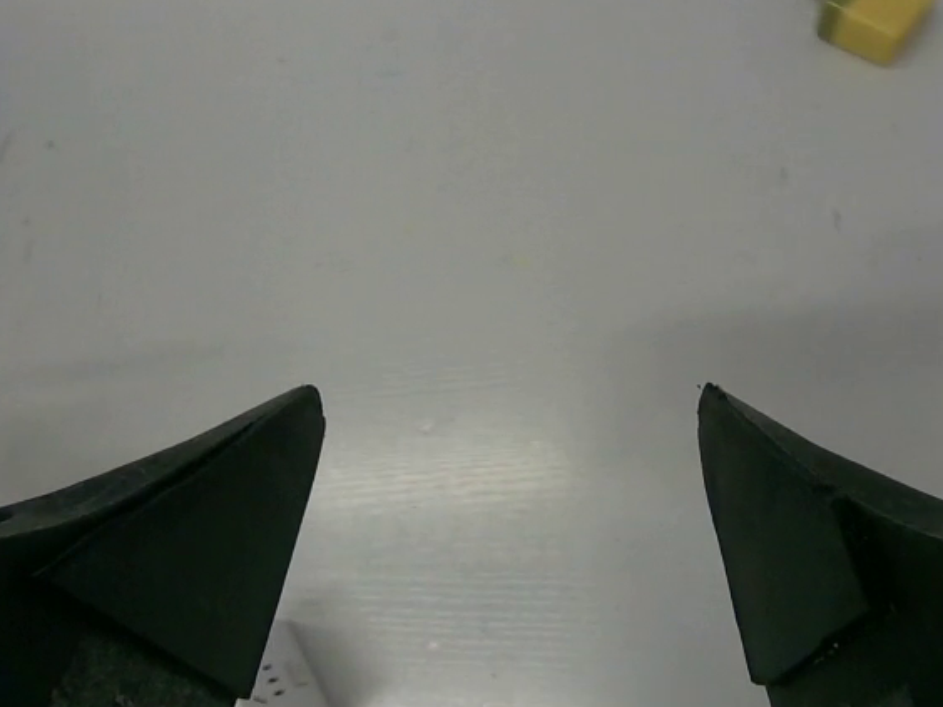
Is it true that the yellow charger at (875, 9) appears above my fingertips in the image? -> Yes.
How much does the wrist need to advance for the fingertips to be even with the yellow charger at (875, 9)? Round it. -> 0.27m.
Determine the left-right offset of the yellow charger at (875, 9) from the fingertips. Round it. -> 0.19m right.
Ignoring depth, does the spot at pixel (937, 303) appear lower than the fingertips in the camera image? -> No.
